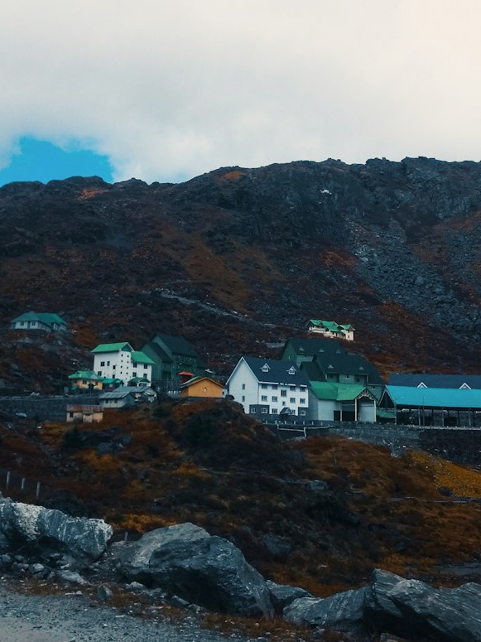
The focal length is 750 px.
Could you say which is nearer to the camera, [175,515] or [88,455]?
[175,515]

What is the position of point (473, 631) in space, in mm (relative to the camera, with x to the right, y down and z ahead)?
(5895, 7853, 19952)

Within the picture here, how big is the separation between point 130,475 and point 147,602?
45200 millimetres

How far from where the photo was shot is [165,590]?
957 inches

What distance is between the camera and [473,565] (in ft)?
202

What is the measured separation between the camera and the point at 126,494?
210 ft

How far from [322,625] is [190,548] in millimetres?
4776

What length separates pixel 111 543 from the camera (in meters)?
28.2

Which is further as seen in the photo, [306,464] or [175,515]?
[306,464]

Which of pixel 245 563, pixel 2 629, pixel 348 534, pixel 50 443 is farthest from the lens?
pixel 50 443

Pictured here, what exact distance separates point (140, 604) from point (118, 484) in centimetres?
4341

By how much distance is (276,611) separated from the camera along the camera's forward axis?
80.7ft

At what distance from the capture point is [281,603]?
25.2m

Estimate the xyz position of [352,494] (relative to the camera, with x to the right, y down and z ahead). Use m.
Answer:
(10.72, 16.68, 74.09)

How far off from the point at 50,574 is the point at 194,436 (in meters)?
49.7

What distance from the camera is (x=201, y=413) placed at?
260 ft

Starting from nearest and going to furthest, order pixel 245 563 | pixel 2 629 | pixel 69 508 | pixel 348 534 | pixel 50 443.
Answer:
1. pixel 2 629
2. pixel 245 563
3. pixel 69 508
4. pixel 348 534
5. pixel 50 443

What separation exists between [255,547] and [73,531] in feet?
95.0

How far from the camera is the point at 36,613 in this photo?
2194 cm

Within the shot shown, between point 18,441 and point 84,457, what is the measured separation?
256 inches

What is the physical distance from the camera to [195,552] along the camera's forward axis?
24.4 meters

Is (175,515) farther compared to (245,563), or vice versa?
(175,515)

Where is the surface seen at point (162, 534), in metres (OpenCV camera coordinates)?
(-2.68, 7.28, 26.32)
